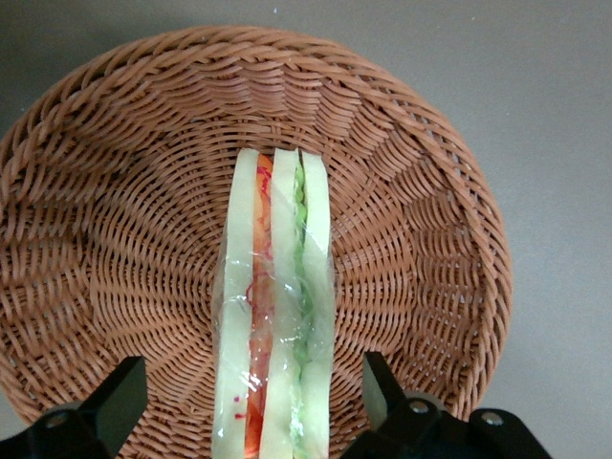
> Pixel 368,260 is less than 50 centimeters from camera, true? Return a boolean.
True
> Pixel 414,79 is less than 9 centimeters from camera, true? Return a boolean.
False
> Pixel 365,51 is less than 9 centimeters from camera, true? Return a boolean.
False
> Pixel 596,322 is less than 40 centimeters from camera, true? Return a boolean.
True
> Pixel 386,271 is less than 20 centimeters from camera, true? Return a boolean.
False
